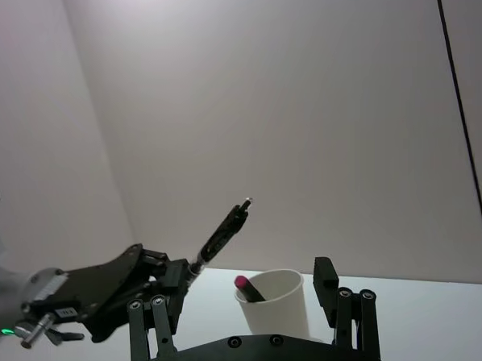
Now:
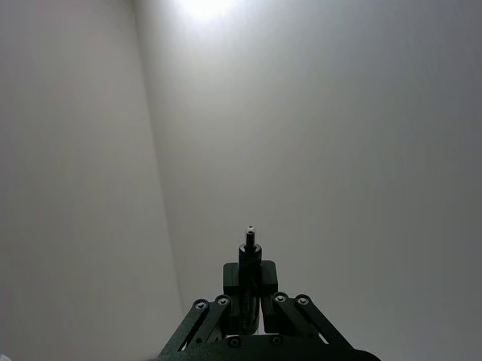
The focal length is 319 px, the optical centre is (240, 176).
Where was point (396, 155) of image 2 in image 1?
[326, 76]
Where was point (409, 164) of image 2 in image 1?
[335, 84]
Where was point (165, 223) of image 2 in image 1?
[108, 157]
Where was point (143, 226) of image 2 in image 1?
[85, 161]
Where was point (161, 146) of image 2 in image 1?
[94, 77]
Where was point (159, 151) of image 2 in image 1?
[91, 82]
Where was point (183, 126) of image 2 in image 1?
[117, 54]
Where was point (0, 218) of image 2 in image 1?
out of view
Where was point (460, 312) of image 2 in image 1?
[369, 198]
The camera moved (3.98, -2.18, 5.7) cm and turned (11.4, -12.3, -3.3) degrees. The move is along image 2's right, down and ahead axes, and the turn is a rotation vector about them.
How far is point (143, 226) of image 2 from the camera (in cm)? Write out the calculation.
In image 1: (85, 161)
Lens distortion: small
Corrected for the turn = (85, 161) rotated by (-11.4, 12.3, 3.3) degrees = (161, 217)
Shift in x = 161 - 143 = 18 px
Pixels from centre = 161 - 240 = -79 px
Depth = (focal length * move right - pixels from centre * move ahead) / shift = (319 * 3.98 - (-79) * 5.7) / 18 = (1269.62 - (-450.3)) / 18 = 1719.92 / 18 = 95.6 cm
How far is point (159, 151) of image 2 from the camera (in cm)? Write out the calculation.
In image 1: (91, 82)
Lens distortion: small
Corrected for the turn = (91, 82) rotated by (-11.4, 12.3, 3.3) degrees = (175, 147)
Shift in x = 175 - 159 = 16 px
Pixels from centre = 175 - 240 = -65 px
Depth = (focal length * move right - pixels from centre * move ahead) / shift = (319 * 3.98 - (-65) * 5.7) / 16 = (1269.62 - (-370.5)) / 16 = 1640.12 / 16 = 102.5 cm
